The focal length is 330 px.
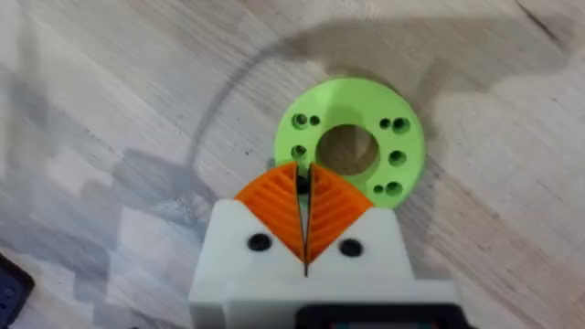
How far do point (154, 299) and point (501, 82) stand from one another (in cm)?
29.4

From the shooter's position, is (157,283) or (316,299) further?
(157,283)

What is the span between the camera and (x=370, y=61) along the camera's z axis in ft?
0.661

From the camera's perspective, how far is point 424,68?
7.83 inches

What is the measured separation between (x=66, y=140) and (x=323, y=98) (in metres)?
0.191

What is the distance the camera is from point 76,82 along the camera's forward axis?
0.752ft

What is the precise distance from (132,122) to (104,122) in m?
0.022

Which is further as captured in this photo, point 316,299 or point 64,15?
point 64,15

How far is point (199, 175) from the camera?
23.6cm

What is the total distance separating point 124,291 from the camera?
274mm

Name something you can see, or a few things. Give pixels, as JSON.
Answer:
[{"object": "green ring", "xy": [352, 145]}]

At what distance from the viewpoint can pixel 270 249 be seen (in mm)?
133

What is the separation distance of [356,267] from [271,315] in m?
0.036

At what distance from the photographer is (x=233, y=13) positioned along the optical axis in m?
0.204

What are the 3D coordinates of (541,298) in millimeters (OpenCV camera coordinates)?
(168, 95, 229)

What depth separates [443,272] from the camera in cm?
23.3

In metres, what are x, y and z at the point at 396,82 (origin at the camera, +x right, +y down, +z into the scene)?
(0.061, -0.047, 0.203)

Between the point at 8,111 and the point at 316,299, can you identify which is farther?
the point at 8,111
